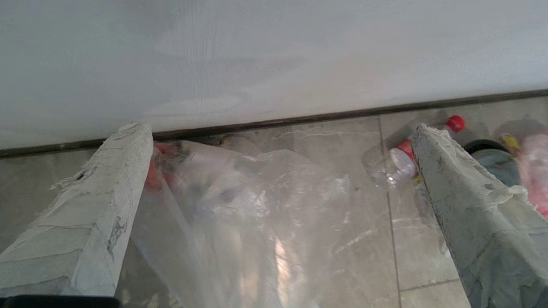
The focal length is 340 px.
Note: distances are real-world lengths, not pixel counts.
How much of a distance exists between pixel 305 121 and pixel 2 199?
536mm

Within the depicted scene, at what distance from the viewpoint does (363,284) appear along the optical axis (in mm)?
661

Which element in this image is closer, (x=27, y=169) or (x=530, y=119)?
(x=27, y=169)

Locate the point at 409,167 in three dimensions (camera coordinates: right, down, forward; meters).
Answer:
(0.263, 0.027, 0.683)

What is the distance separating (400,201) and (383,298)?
0.626ft

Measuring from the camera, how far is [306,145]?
643 mm

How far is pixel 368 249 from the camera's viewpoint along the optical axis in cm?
66.5

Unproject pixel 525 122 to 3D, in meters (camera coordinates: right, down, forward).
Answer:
(0.527, -0.066, 0.743)

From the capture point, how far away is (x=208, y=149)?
593mm

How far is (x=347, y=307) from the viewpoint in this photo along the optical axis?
653 millimetres

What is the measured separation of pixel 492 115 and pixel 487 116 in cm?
1.3

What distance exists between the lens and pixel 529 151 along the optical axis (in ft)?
2.36

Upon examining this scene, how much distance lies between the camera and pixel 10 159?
543 millimetres

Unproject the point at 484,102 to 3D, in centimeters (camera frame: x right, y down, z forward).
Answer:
(43.2, -10.7, 72.6)

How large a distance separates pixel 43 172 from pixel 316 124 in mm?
486

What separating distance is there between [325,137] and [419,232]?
0.27 meters

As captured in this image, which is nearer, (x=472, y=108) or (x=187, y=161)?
(x=187, y=161)

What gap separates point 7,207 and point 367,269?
0.65 meters

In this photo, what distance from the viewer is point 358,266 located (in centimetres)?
66.0

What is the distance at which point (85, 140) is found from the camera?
54.1 cm
